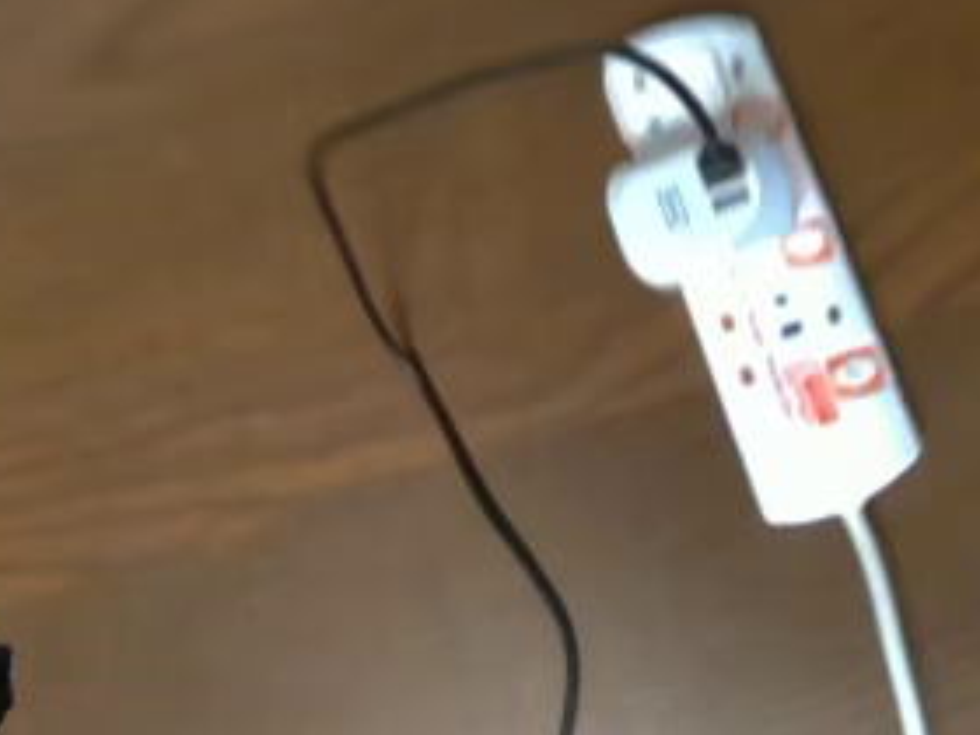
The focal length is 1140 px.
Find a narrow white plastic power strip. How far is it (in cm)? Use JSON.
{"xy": [733, 243], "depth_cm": 43.0}
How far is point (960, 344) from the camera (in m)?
0.458
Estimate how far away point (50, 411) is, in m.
0.555
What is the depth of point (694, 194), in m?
0.435
